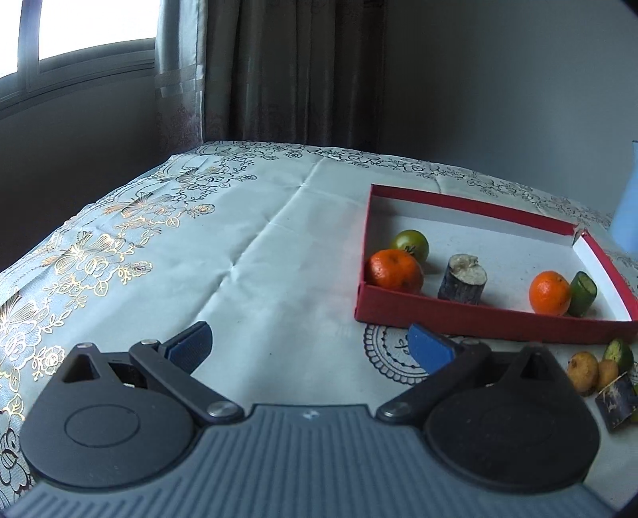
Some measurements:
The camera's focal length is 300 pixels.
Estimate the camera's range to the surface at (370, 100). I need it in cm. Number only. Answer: 113.5
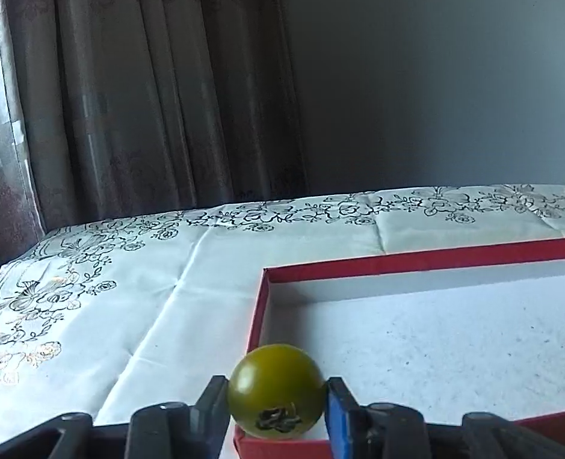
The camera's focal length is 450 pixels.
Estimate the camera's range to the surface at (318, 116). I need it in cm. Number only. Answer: 127.5
